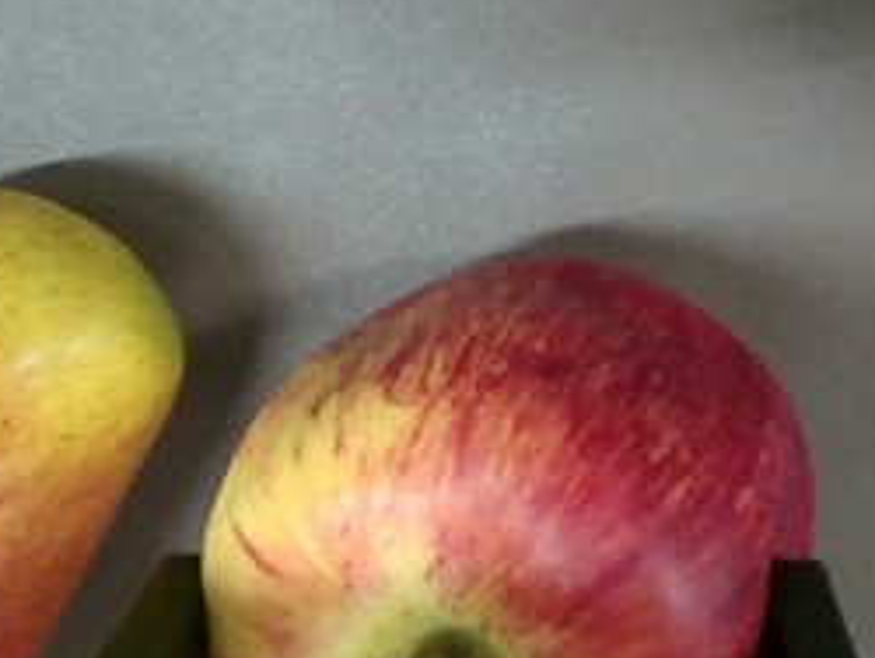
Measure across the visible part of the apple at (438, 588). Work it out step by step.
Real size ≈ 5.9 cm
Opposite edges: (206, 540), (758, 654)
Apparent size = sqrt((758 - 206)^2 + (654 - 540)^2) = 564 px
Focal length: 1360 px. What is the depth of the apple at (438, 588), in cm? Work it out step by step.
Distance from the camera = focal length * real size / apparent size = 1360 * 5.9 / 564 = 14.2 cm
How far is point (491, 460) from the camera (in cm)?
13.3
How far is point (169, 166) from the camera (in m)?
0.199
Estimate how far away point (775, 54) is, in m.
0.188
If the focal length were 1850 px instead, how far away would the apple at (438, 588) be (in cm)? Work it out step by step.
Distance from the camera = focal length * real size / apparent size = 1850 * 5.9 / 564 = 19.4 cm
